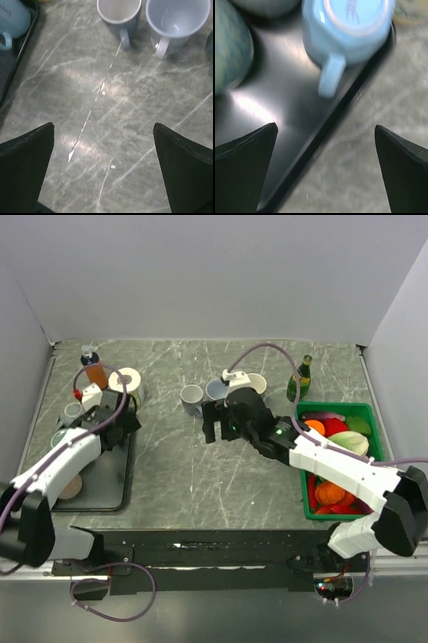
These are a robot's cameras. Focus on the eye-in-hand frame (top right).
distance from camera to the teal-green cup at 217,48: 146mm
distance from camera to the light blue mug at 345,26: 122mm
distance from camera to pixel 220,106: 233mm
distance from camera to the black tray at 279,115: 239mm
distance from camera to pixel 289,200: 259mm
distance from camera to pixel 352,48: 132mm
